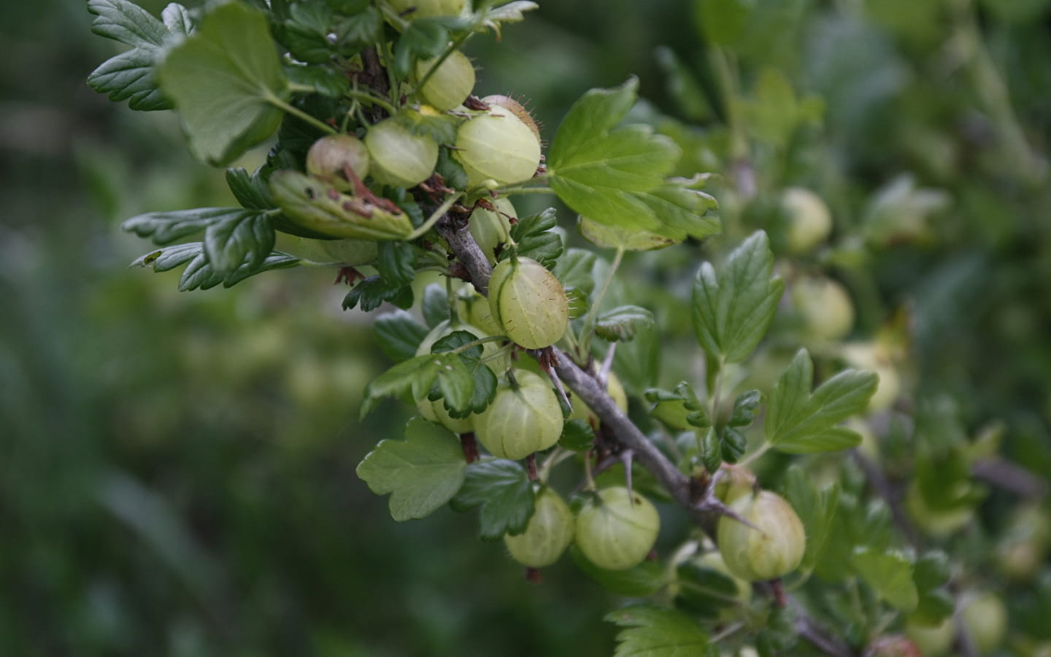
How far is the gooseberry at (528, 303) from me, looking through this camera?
8.8 inches.
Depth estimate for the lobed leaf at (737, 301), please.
10.2 inches.
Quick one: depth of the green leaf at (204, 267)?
9.2 inches.
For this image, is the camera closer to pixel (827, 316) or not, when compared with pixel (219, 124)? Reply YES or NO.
NO.
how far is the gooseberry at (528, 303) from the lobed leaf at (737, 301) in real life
2.2 inches.
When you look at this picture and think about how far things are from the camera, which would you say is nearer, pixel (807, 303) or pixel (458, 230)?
Pixel (458, 230).
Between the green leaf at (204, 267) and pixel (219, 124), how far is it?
1.3 inches.
